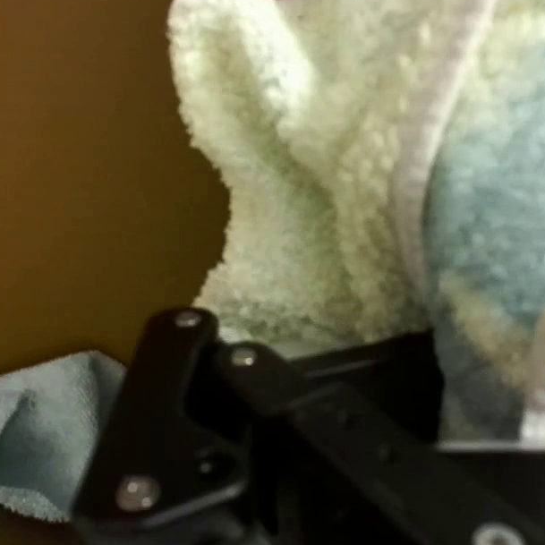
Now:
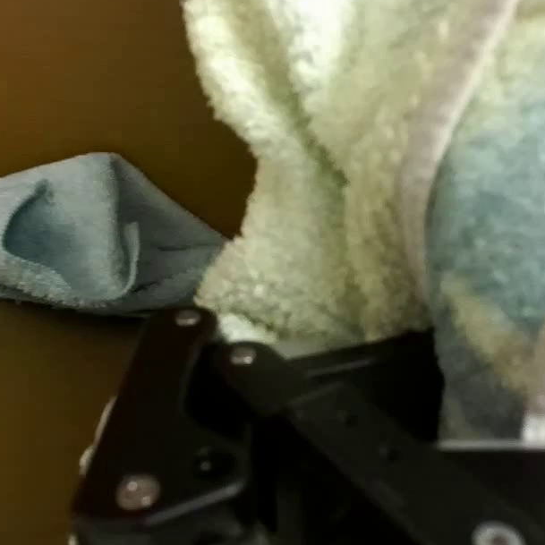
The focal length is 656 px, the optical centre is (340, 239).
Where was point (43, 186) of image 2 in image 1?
[25, 398]
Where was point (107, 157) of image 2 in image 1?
[86, 358]
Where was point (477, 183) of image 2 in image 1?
moved
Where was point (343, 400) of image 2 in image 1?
on the gripper
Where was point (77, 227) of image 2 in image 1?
[59, 436]
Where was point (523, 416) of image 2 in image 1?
moved
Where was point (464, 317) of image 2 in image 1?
moved
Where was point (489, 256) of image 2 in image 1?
moved
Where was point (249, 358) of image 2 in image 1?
on the gripper
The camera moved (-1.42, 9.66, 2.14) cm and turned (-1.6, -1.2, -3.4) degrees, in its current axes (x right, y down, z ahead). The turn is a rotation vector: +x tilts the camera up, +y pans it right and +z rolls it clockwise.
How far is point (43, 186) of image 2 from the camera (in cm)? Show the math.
Match in image 1: (25, 398)
Lens distortion: small
Without the rotation = (25, 398) rotated by (1.6, 1.2, 3.4) degrees = (35, 359)
Disparity in y = 359 - 186 = 173 px
Pixels from centre = 359 - 239 = 120 px
Depth = (focal length × move down - pixels from centre × move ahead) / disparity = (656 × 9.66 - 120 × 2.14) / 173 = (6336.96 - 256.8) / 173 = 6080.16 / 173 = 35.1 cm
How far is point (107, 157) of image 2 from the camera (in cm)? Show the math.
Match in image 1: (86, 358)
Lens distortion: small
Without the rotation = (86, 358) rotated by (1.6, 1.2, 3.4) degrees = (97, 324)
Disparity in y = 324 - 157 = 167 px
Pixels from centre = 324 - 239 = 85 px
Depth = (focal length × move down - pixels from centre × move ahead) / disparity = (656 × 9.66 - 85 × 2.14) / 167 = (6336.96 - 181.9) / 167 = 6155.06 / 167 = 36.9 cm
